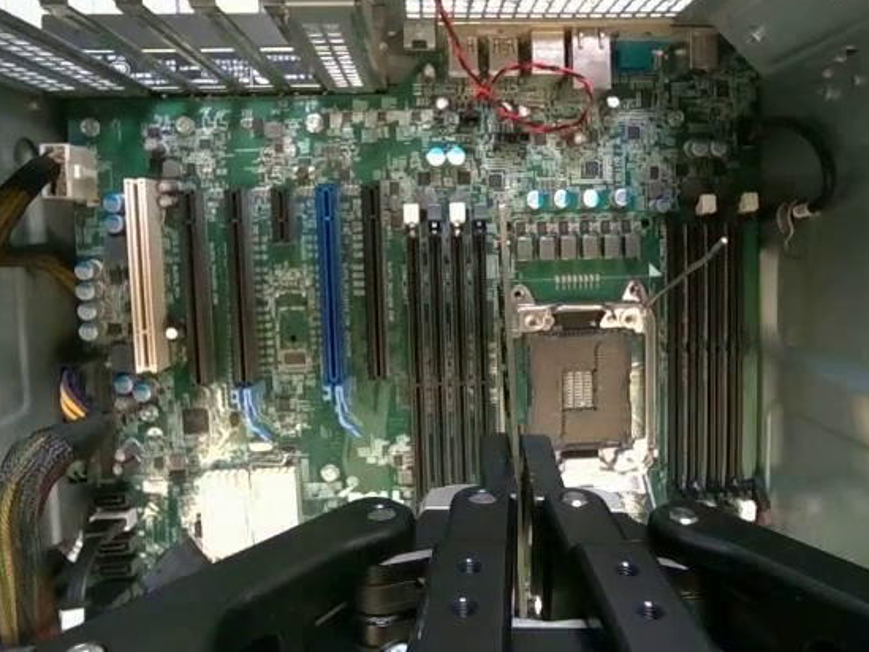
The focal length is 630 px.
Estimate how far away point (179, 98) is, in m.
0.284
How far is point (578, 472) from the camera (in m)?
0.301
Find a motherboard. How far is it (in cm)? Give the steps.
Pixel: (334, 288)
Endpoints: (82, 332), (756, 264)
Size in the image = √((756 − 82)² + (332 − 264)²) = 677 px
Physical size ≈ 31.9 cm
Depth = focal length × physical size ÷ size in the image = 630 × 31.9 ÷ 677 = 29.7 cm
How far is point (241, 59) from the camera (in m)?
0.234
